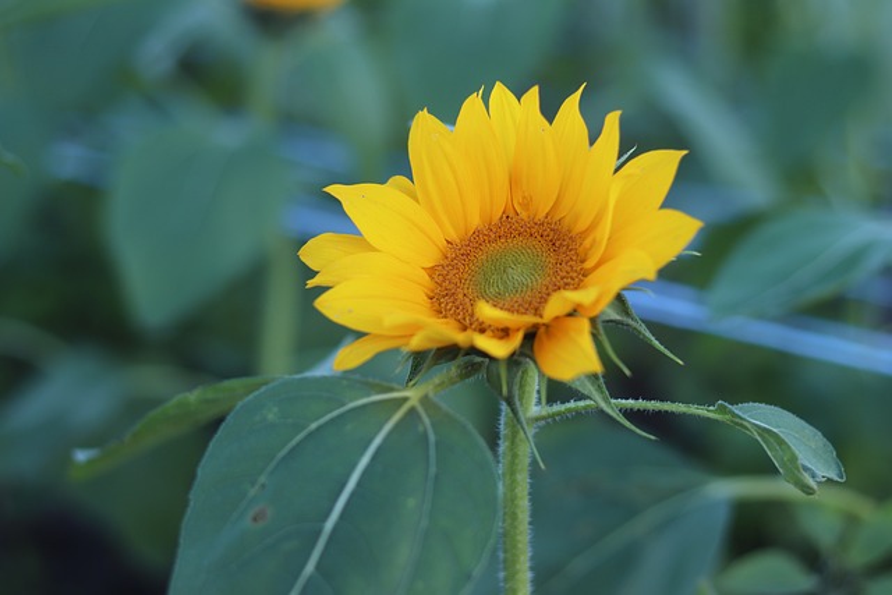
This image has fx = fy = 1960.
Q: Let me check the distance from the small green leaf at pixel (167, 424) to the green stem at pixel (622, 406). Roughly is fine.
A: 6 inches
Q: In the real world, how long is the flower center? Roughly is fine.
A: 2 inches
